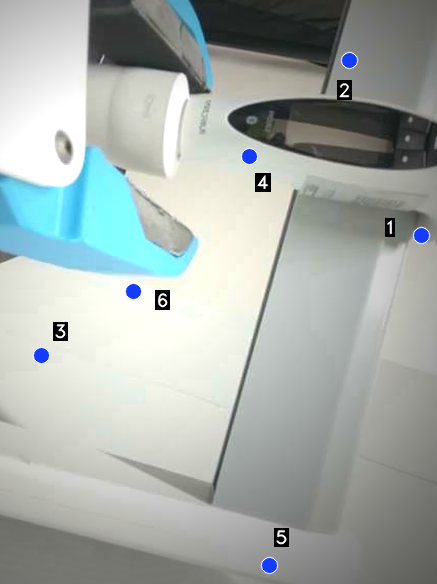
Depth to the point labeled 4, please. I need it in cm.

14.7

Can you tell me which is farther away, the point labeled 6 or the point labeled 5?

point labeled 6

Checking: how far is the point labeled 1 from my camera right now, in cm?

17.9

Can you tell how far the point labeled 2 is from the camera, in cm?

18.9

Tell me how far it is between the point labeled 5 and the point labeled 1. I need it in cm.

13.9

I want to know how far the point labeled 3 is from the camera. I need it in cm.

32.5

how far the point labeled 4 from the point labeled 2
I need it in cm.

8.2

